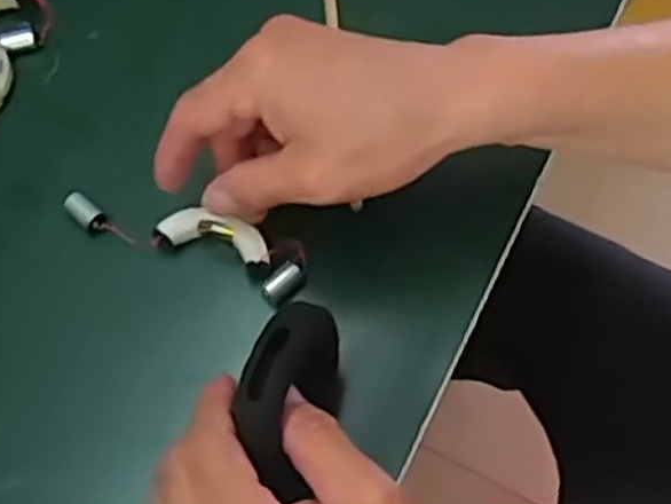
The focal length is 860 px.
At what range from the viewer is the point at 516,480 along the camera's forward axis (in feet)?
3.548

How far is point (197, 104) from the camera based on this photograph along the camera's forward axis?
359 millimetres

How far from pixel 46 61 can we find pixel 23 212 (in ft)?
0.314

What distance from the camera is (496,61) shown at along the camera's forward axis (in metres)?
0.352

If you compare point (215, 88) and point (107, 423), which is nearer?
point (215, 88)

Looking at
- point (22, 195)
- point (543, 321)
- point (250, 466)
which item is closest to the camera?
point (250, 466)

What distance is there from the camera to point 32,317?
41.2 cm

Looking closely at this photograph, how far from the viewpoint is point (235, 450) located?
31.1 centimetres

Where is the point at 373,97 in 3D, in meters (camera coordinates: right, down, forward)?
(0.015, -0.061, 0.338)

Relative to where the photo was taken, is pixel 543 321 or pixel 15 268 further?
pixel 543 321

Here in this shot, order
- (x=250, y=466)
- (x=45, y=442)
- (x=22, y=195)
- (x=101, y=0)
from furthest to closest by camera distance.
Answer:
(x=101, y=0), (x=22, y=195), (x=45, y=442), (x=250, y=466)

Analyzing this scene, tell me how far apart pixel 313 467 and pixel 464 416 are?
797 millimetres

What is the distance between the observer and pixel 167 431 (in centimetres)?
39.0

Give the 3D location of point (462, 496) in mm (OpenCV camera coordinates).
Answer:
(162, 314, 1120)

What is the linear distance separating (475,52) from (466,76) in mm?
18

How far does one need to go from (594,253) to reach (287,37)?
0.403 metres

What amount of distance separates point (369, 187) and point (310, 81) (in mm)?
50

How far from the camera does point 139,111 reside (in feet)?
1.512

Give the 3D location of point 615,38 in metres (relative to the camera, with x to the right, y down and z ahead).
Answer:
(0.119, -0.091, 0.370)

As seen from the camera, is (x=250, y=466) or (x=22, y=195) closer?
(x=250, y=466)

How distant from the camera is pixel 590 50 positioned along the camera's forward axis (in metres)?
0.362

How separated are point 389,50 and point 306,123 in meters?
0.045

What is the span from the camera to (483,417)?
1083 mm
